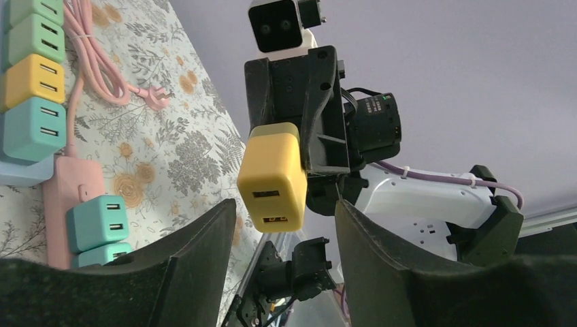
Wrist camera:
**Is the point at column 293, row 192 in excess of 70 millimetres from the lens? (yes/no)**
yes

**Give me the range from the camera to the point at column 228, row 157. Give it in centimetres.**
~62.2 centimetres

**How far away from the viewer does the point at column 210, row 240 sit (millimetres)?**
~102 millimetres

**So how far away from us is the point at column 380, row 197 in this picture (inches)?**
~14.5 inches

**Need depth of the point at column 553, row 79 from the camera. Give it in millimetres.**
~604 millimetres

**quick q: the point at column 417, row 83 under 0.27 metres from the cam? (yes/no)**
no

